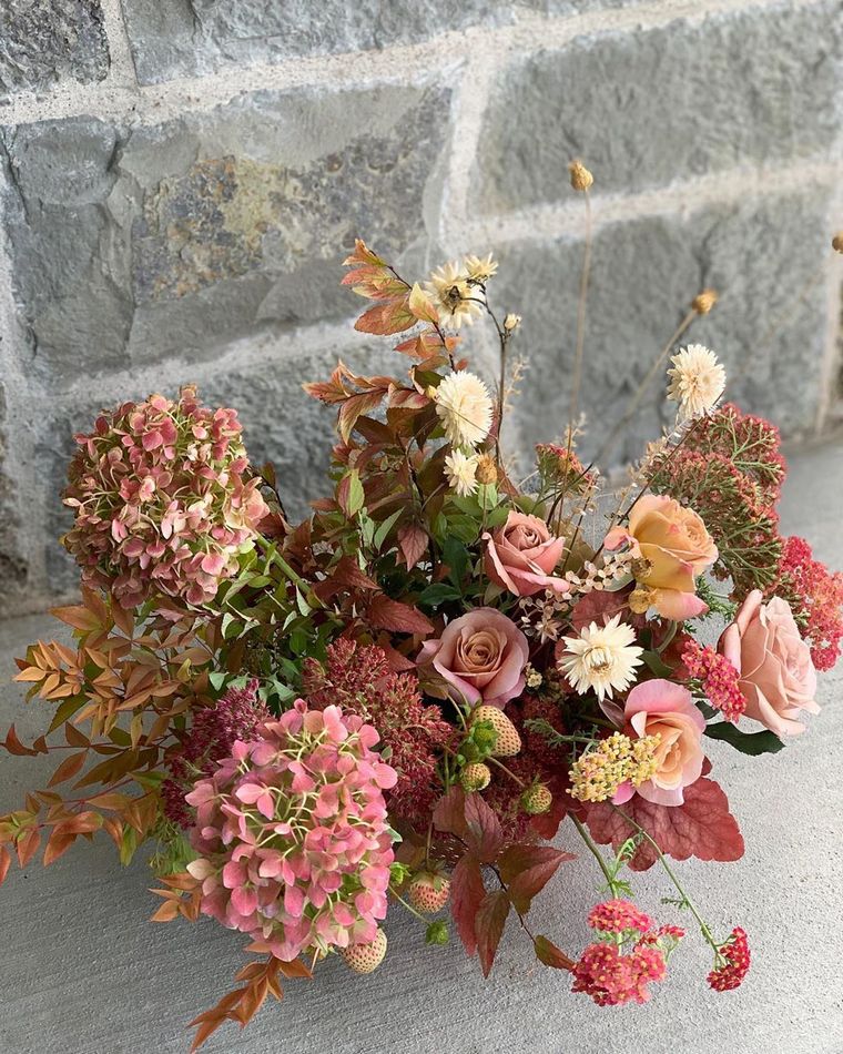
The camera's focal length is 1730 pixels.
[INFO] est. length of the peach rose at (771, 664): 0.095 m
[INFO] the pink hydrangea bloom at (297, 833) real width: 0.145 m
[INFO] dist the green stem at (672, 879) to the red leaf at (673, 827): 0.033 m
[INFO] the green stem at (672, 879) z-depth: 1.121 m
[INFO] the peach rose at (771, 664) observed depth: 1.108 m
